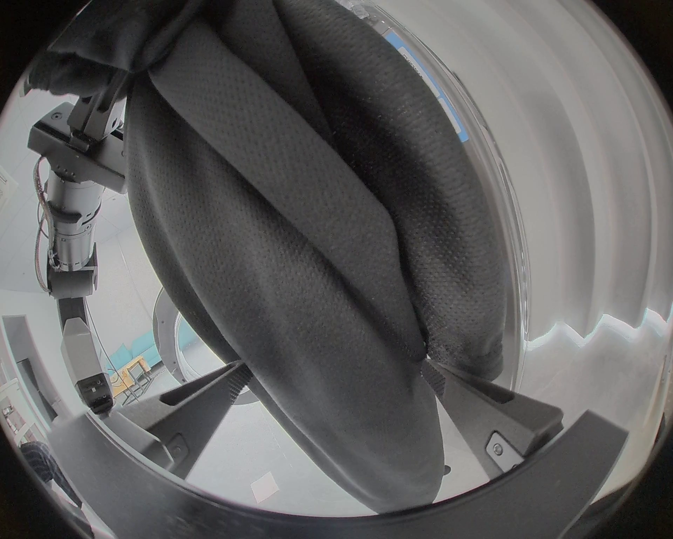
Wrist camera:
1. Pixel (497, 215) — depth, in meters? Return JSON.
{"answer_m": 0.10}
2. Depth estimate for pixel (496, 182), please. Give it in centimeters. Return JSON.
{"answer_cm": 9}
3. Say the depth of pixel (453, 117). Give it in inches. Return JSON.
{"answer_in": 3}
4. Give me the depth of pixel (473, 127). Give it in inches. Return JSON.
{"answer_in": 3}
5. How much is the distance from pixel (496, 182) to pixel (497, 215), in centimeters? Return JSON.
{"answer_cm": 2}
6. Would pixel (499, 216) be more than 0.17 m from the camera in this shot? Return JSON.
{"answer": false}
